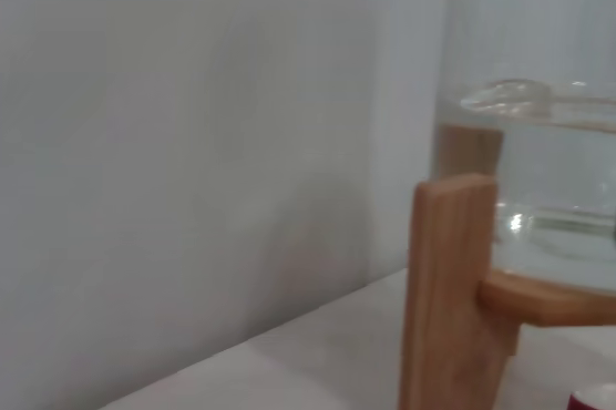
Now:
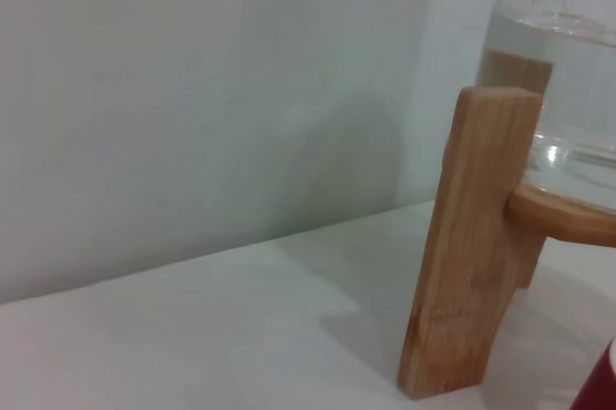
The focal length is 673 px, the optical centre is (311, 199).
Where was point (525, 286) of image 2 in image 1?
[513, 354]
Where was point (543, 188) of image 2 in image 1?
[512, 270]
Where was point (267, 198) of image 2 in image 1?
[237, 297]
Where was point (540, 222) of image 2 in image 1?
[513, 309]
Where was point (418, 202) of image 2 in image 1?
[392, 271]
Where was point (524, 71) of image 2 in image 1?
[474, 155]
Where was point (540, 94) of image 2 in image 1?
[494, 175]
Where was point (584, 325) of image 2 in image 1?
[577, 387]
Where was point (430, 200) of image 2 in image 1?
[402, 269]
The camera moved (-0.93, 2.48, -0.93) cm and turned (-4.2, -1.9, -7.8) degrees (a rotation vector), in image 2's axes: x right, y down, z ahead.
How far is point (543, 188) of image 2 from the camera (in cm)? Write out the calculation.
Same point in image 1: (512, 270)
Lens distortion: small
Without the rotation = (512, 270) rotated by (4.2, 1.9, 7.8) degrees = (527, 249)
Parallax in y = 249 - 188 = 61 px
Pixels from centre = 249 - 199 = 50 px
Depth = (focal length * move down - pixels from centre * move ahead) / parallax = (673 * 2.48 - 50 * (-0.93)) / 61 = (1669.04 - (-46.5)) / 61 = 1715.54 / 61 = 28.1 cm
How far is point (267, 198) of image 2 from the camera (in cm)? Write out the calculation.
Same point in image 1: (237, 297)
Lens distortion: small
Without the rotation = (237, 297) rotated by (4.2, 1.9, 7.8) degrees = (251, 238)
Parallax in y = 238 - 198 = 40 px
Pixels from centre = 238 - 199 = 39 px
Depth = (focal length * move down - pixels from centre * move ahead) / parallax = (673 * 2.48 - 39 * (-0.93)) / 40 = (1669.04 - (-36.27)) / 40 = 1705.31 / 40 = 42.6 cm
